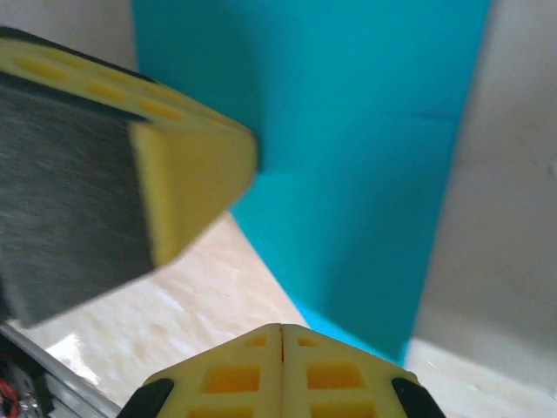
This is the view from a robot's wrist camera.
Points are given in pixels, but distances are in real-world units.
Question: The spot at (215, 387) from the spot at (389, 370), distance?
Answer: Approx. 3.6 centimetres.

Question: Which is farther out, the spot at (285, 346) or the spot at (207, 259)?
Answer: The spot at (207, 259).

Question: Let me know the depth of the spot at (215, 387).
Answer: Approx. 7.1 centimetres.

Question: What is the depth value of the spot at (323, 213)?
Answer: Approx. 9.8 centimetres.

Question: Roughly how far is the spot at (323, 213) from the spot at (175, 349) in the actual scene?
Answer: Approx. 11.1 centimetres.

